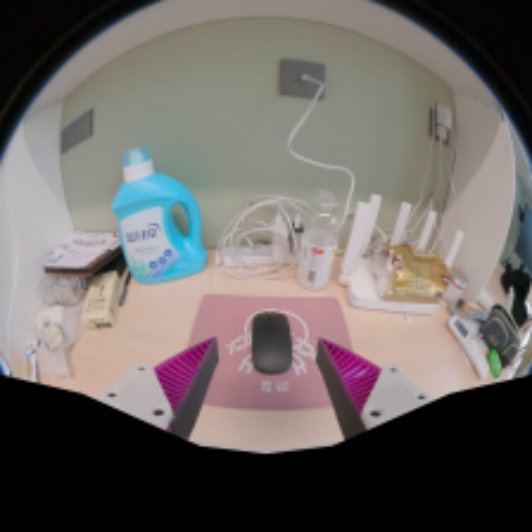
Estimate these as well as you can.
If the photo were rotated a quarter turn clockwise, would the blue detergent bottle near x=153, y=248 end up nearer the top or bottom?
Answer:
Top
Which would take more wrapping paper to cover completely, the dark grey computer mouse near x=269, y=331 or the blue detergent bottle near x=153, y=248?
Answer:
The blue detergent bottle
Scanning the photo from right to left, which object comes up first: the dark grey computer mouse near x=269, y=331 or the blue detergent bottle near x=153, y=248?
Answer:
The dark grey computer mouse
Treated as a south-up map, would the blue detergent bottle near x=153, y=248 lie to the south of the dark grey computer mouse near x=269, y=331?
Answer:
Yes
